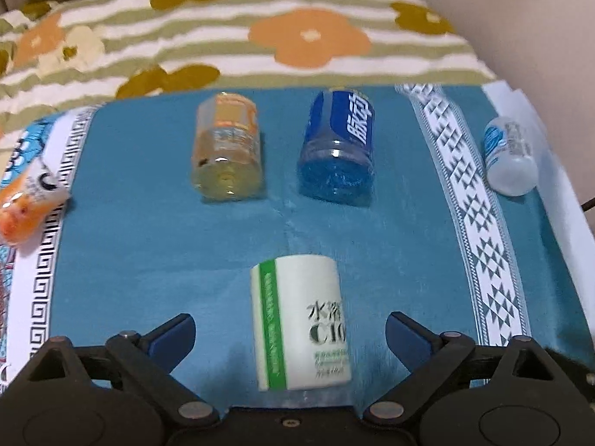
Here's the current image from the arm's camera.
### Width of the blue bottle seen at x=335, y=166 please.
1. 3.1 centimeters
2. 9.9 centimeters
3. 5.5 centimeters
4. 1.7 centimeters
3. 5.5 centimeters

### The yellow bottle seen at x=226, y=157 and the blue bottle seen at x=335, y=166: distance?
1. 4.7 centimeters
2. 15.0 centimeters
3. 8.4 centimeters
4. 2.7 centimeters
3. 8.4 centimeters

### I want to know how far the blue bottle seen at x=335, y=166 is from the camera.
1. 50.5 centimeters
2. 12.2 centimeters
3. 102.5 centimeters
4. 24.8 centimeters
4. 24.8 centimeters

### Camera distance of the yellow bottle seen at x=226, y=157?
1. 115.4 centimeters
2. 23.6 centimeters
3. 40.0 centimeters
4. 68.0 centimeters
2. 23.6 centimeters

